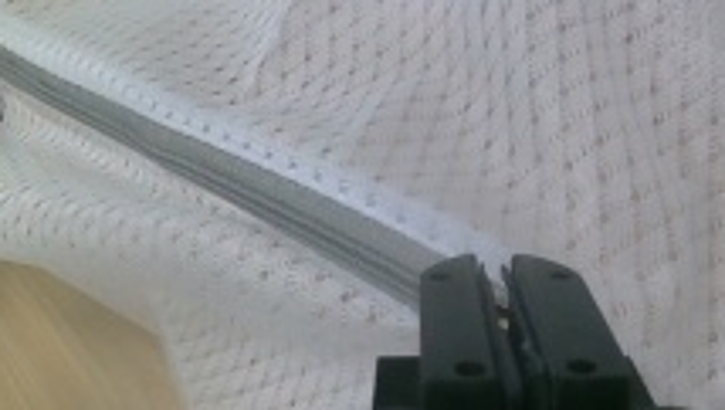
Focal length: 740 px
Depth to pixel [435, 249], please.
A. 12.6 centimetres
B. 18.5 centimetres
A. 12.6 centimetres
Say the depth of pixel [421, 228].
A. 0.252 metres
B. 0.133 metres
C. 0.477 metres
B. 0.133 metres
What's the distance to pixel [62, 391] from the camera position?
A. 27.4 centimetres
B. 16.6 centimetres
A. 27.4 centimetres
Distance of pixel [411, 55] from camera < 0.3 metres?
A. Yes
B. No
A. Yes
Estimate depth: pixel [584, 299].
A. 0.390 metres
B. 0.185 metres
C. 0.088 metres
C. 0.088 metres
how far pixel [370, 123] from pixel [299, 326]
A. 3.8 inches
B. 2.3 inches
B. 2.3 inches
